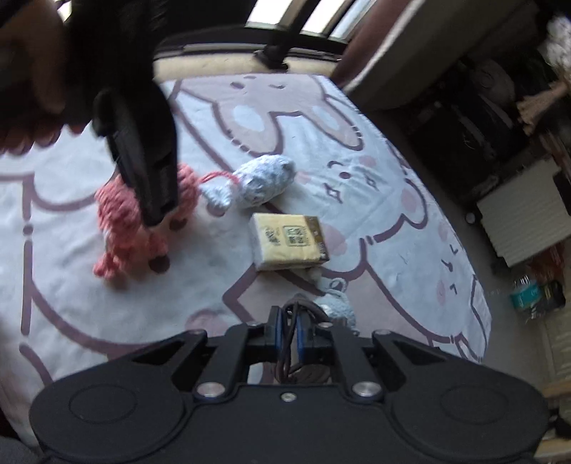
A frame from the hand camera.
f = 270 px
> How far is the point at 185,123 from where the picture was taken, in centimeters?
25.2 cm.
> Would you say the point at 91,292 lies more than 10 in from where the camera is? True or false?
False
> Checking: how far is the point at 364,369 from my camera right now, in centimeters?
6.5 cm from the camera.
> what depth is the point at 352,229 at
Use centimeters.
Looks like 32.9 cm.
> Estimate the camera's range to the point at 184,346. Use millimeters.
The point at 184,346 sits about 78 mm away.
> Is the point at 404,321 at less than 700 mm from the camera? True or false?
True
